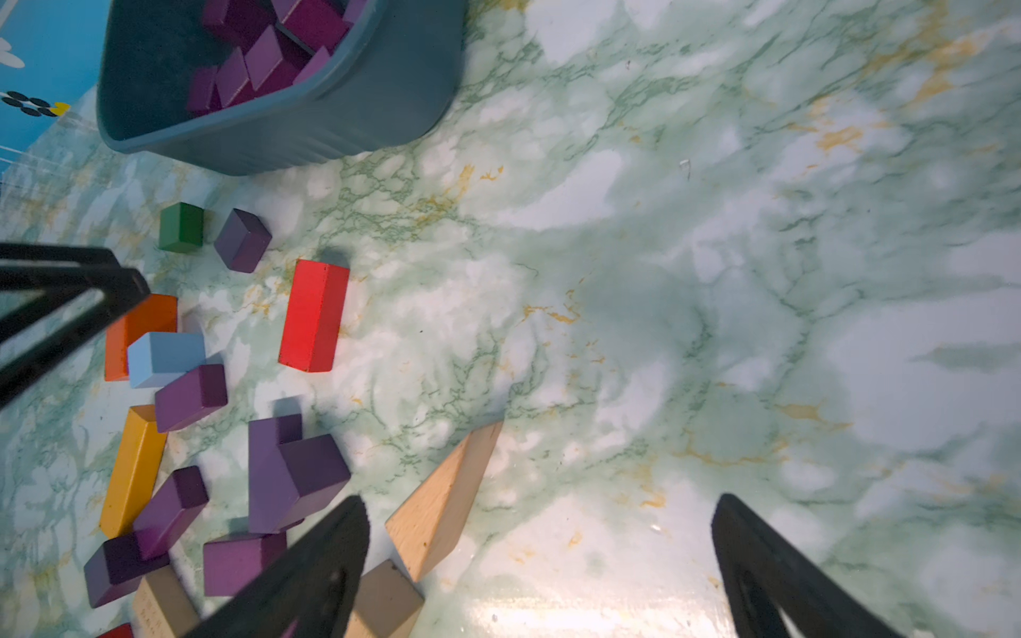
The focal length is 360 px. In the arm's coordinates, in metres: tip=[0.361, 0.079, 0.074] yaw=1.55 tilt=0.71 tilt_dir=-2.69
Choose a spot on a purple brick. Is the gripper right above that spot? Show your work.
Purple brick: at (175, 506)
Spot straight below the gripper: (585, 460)
Offset right in the image ≈ -0.274 m
Offset up in the image ≈ -0.050 m
Image right, in the arm's axes = (cos(yaw), sin(yaw)) = (cos(1.55), sin(1.55)) = (0.021, 1.000)
Image up, in the arm's axes = (-sin(yaw), cos(yaw)) = (-1.000, 0.021)
Move = offset right * image right + offset up * image up = -0.274 * (0.021, 1.000) + (-0.050) * (-1.000, 0.021) = (0.044, -0.275) m
New position = tip + move = (0.361, 0.079) + (0.044, -0.275) = (0.405, -0.196) m
Length of the move = sqrt(0.044^2 + (-0.275)^2) = 0.278 m
Lined up (within 0.02 m)? 0.278 >= 0.02, so no
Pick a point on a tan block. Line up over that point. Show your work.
Tan block: at (427, 521)
Spot straight below the gripper: (585, 460)
Offset right in the image ≈ -0.060 m
Offset up in the image ≈ -0.022 m
Image right, in the arm's axes = (cos(yaw), sin(yaw)) = (cos(1.55), sin(1.55)) = (0.021, 1.000)
Image up, in the arm's axes = (-sin(yaw), cos(yaw)) = (-1.000, 0.021)
Move = offset right * image right + offset up * image up = -0.060 * (0.021, 1.000) + (-0.022) * (-1.000, 0.021) = (0.021, -0.060) m
New position = tip + move = (0.361, 0.079) + (0.021, -0.060) = (0.382, 0.019) m
Length of the move = sqrt(0.021^2 + (-0.060)^2) = 0.064 m
Lined up before the move (within 0.02 m)? 0.064 >= 0.02, so no
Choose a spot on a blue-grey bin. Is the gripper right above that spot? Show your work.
Blue-grey bin: at (377, 96)
Spot straight below the gripper: (585, 460)
Offset right in the image ≈ -0.084 m
Offset up in the image ≈ 0.151 m
Image right, in the arm's axes = (cos(yaw), sin(yaw)) = (cos(1.55), sin(1.55)) = (0.021, 1.000)
Image up, in the arm's axes = (-sin(yaw), cos(yaw)) = (-1.000, 0.021)
Move = offset right * image right + offset up * image up = -0.084 * (0.021, 1.000) + 0.151 * (-1.000, 0.021) = (-0.153, -0.081) m
New position = tip + move = (0.361, 0.079) + (-0.153, -0.081) = (0.208, -0.002) m
Length of the move = sqrt((-0.153)^2 + (-0.081)^2) = 0.173 m
Lined up (within 0.02 m)? 0.173 >= 0.02, so no
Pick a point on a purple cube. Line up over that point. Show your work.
Purple cube: at (115, 568)
Spot straight below the gripper: (585, 460)
Offset right in the image ≈ -0.316 m
Offset up in the image ≈ -0.089 m
Image right, in the arm's axes = (cos(yaw), sin(yaw)) = (cos(1.55), sin(1.55)) = (0.021, 1.000)
Image up, in the arm's axes = (-sin(yaw), cos(yaw)) = (-1.000, 0.021)
Move = offset right * image right + offset up * image up = -0.316 * (0.021, 1.000) + (-0.089) * (-1.000, 0.021) = (0.082, -0.318) m
New position = tip + move = (0.361, 0.079) + (0.082, -0.318) = (0.443, -0.239) m
Length of the move = sqrt(0.082^2 + (-0.318)^2) = 0.328 m
Lined up before the move (within 0.02 m)? 0.328 >= 0.02, so no
